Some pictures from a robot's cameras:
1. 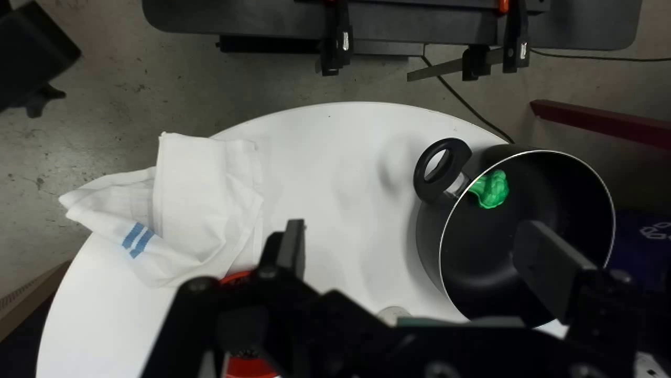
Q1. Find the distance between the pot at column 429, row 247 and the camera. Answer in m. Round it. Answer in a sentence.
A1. The distance from the camera to the pot at column 429, row 247 is 0.5 m.

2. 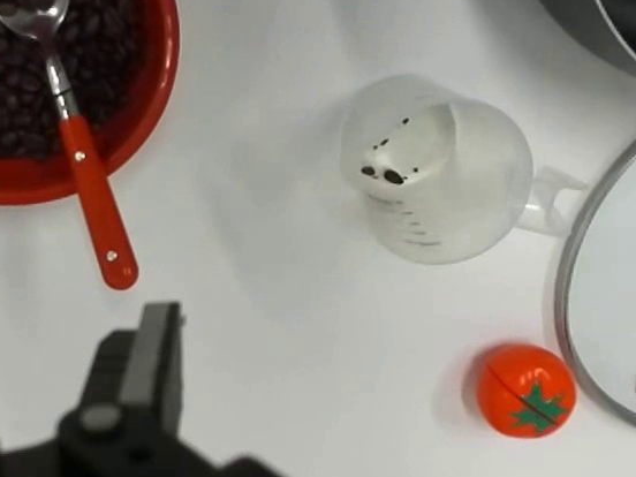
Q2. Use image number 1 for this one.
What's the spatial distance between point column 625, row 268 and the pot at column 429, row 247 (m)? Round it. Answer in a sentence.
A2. Measured in 3D, the distance from point column 625, row 268 to the pot at column 429, row 247 is 1.1 m.

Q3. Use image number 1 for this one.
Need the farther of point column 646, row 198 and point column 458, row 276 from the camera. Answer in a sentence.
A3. Measured from the camera, the farther of point column 646, row 198 and point column 458, row 276 is point column 646, row 198.

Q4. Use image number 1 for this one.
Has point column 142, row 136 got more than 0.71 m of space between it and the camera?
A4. yes

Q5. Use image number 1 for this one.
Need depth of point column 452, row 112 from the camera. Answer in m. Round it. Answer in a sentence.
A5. Point column 452, row 112 has a depth from the camera of 1.5 m.

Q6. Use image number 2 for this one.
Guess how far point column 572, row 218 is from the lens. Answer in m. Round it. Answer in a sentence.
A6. The depth at point column 572, row 218 is 0.5 m.

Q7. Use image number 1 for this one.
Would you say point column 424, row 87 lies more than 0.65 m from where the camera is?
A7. yes

